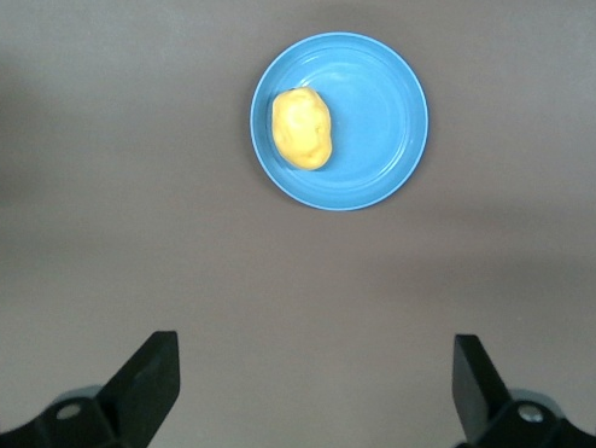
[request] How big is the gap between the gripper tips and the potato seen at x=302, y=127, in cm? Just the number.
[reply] 34.7
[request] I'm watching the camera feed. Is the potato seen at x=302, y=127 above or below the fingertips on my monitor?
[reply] above
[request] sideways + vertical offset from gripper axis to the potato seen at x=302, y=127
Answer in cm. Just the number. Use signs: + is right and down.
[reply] -3.8, -6.9
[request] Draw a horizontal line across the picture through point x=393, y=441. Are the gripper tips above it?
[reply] yes
